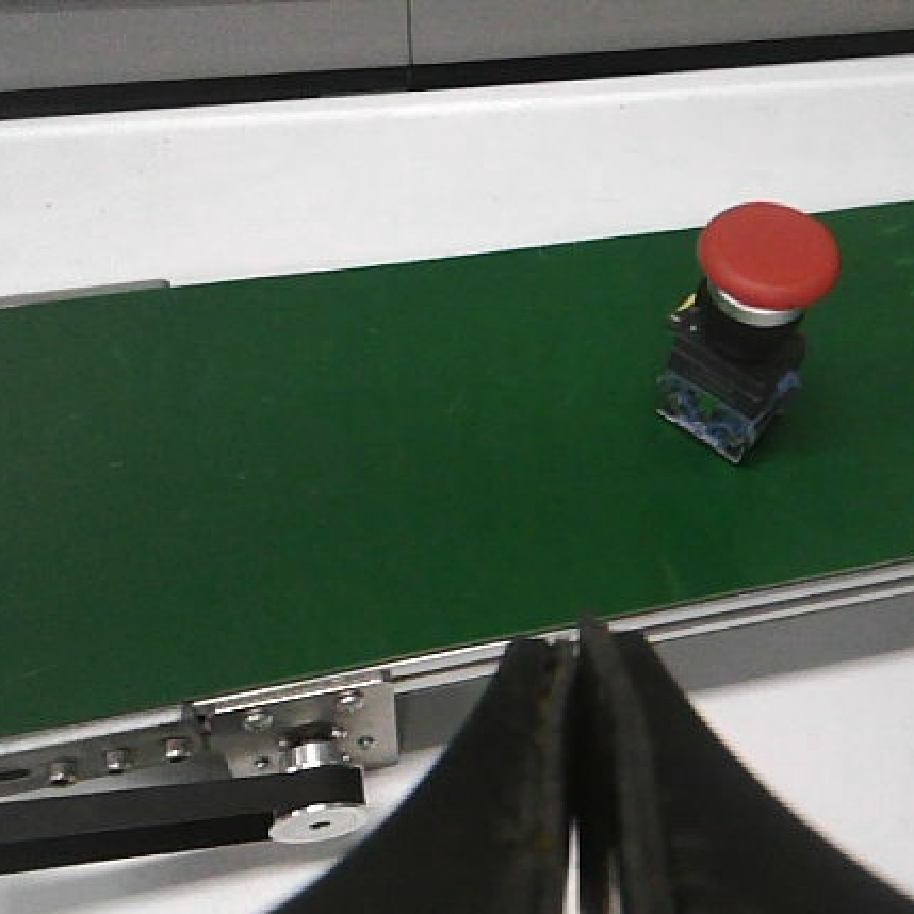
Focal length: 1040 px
To push the red button at (765, 254) off the farther of the photo's left and right edges, which side of it do I poke, right or left?
A) right
B) left
=> A
The red button at (765, 254) would fall on which page of a book spread, right or left, if the image is printed as-is?
A) left
B) right
=> B
